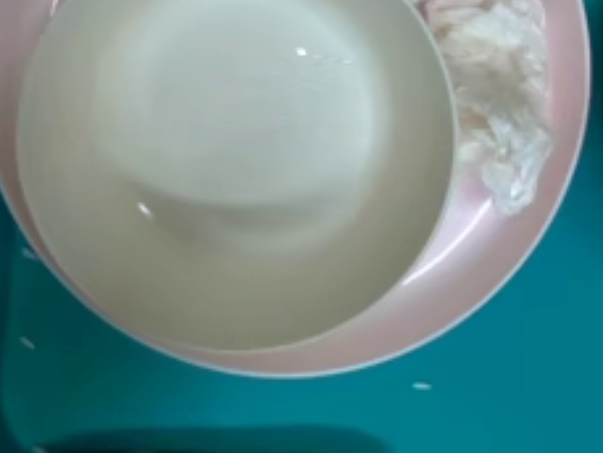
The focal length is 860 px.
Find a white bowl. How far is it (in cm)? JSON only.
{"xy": [235, 114], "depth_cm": 27.5}
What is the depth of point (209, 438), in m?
0.305
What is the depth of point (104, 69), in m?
0.264
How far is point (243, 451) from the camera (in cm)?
30.8
